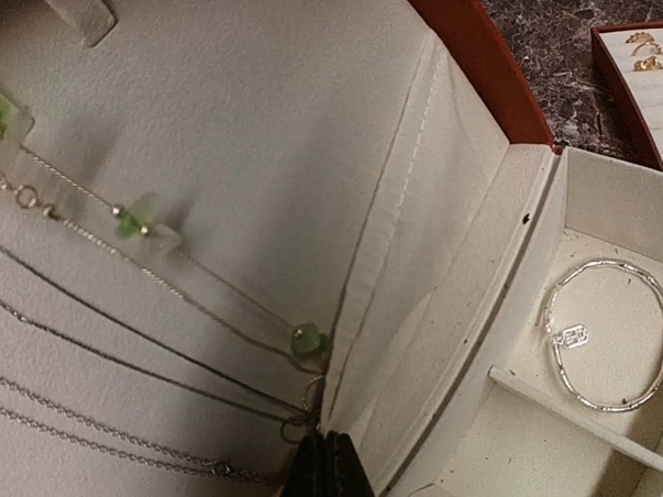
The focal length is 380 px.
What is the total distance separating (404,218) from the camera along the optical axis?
103mm

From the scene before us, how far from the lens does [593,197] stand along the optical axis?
0.123m

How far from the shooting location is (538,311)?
0.496 feet

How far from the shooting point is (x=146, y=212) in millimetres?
66

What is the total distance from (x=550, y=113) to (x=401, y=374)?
184 mm

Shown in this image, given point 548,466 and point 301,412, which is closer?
point 301,412

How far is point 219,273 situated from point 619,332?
16.0cm

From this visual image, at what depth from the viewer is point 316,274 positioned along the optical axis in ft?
0.296

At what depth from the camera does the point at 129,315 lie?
0.219 feet

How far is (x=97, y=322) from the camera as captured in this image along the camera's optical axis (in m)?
0.063

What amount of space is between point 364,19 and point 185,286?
0.257 feet

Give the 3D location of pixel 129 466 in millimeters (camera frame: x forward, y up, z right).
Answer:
(69, -51, -47)

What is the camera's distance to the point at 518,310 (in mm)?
126

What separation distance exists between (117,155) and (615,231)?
179 millimetres

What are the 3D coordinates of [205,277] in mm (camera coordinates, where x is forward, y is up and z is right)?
(75, -6, -26)

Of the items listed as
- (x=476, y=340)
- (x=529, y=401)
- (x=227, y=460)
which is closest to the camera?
(x=227, y=460)

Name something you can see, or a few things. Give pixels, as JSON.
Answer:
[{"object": "chains", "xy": [120, 324]}]

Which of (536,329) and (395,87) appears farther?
(536,329)
